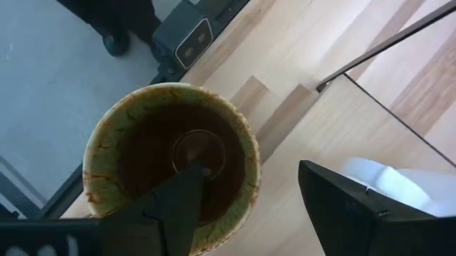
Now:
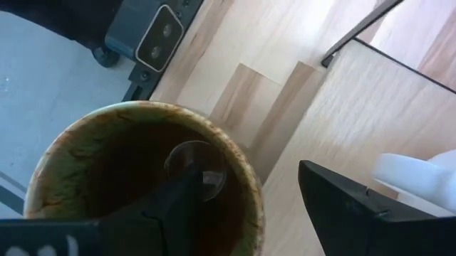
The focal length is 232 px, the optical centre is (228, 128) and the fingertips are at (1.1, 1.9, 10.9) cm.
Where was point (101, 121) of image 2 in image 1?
[156, 93]
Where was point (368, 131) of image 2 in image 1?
[343, 145]
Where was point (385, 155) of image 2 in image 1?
[354, 159]
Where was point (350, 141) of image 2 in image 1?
[328, 149]
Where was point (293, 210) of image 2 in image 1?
[274, 197]
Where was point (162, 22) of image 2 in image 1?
[199, 30]
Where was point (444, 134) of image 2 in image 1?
[400, 156]
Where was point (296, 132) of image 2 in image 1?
[288, 136]
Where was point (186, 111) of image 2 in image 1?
[220, 97]
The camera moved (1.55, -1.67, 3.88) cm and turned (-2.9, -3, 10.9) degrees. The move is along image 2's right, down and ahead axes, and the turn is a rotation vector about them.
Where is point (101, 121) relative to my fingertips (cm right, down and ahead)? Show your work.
Match in image 1: (156, 93)
Lens distortion: small
With the camera's turn undone = (156, 93) rotated by (2.9, 3, -10.9) degrees = (162, 95)
Shift in x = 162 - 101 = 61 px
Pixels from centre = 162 - 228 = -66 px
Depth = (focal length * move right - pixels from centre * move ahead) / shift = (232 * 1.55 - (-66) * 3.88) / 61 = (359.6 - (-256.08)) / 61 = 615.68 / 61 = 10.1 cm
Right of the camera = (x - centre x) * depth / focal length = (101 - 228) * 10.1 / 232 = -5.5 cm
Down from the camera = (y - centre y) * depth / focal length = (121 - 128) * 10.1 / 232 = -0.3 cm
Offset = (right, down, depth) - fingertips = (-5.5, -0.3, 10.1) - (1.1, 1.9, 10.9) = (-6.6, -2.2, -0.8) cm
If I closed now, would that point be between the fingertips? no
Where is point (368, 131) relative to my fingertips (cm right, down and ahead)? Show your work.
Match in image 1: (343, 145)
Lens distortion: small
With the camera's turn undone = (343, 145) rotated by (2.9, 3, -10.9) degrees = (359, 110)
Shift in y = 110 - 131 = -21 px
Pixels from centre = 110 - 128 = -18 px
Depth = (focal length * move down - pixels from centre * move ahead) / shift = (232 * (-1.67) - (-18) * 3.88) / (-21) = (-387.44 - (-69.84)) / (-21) = -317.6 / (-21) = 15.1 cm
Right of the camera = (x - centre x) * depth / focal length = (368 - 228) * 15.1 / 232 = 9.1 cm
Down from the camera = (y - centre y) * depth / focal length = (131 - 128) * 15.1 / 232 = 0.2 cm
Offset = (right, down, depth) - fingertips = (9.1, 0.2, 15.1) - (1.1, 1.9, 10.9) = (8.0, -1.7, 4.2) cm
If I closed now, would that point be between the fingertips? no
